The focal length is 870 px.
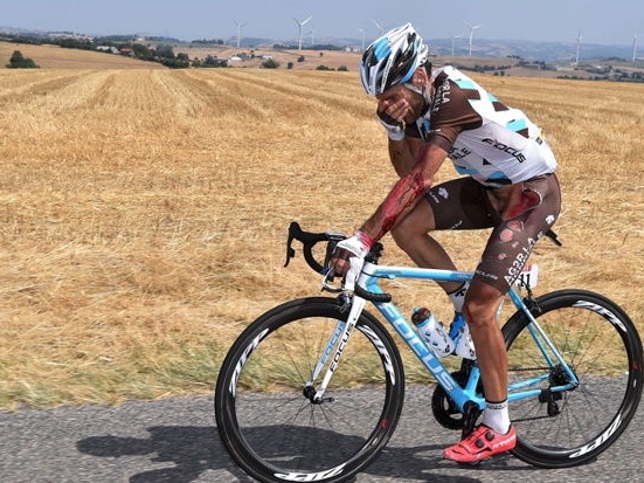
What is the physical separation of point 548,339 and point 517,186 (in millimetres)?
761

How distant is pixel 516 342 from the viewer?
13.6ft

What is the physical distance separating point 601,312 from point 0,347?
3.59 metres

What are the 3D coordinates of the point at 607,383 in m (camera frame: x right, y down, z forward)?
(1.47, 0.73, 4.47)

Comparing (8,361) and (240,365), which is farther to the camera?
(8,361)

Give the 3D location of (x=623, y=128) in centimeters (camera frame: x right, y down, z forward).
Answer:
(816, -307, 2342)

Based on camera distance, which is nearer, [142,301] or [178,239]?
[142,301]

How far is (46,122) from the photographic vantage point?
1926cm

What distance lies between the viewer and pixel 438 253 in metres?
3.94

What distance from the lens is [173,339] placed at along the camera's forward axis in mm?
5597

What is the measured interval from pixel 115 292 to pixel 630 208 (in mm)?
7135

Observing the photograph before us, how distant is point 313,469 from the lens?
3680 mm

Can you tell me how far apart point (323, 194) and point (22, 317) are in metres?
5.98

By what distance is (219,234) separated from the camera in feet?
29.2

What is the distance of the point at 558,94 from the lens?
1772 inches

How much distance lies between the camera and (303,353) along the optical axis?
4.26 meters

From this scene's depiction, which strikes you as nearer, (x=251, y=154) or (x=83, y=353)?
(x=83, y=353)

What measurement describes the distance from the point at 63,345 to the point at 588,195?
8570 mm

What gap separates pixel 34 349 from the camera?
17.7 ft

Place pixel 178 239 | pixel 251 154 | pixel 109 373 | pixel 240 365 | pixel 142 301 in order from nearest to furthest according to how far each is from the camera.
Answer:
pixel 240 365, pixel 109 373, pixel 142 301, pixel 178 239, pixel 251 154

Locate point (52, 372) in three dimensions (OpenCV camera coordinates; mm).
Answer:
(-1519, 736, 4890)

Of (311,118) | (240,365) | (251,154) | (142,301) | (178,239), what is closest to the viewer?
(240,365)

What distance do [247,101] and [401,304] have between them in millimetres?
24339
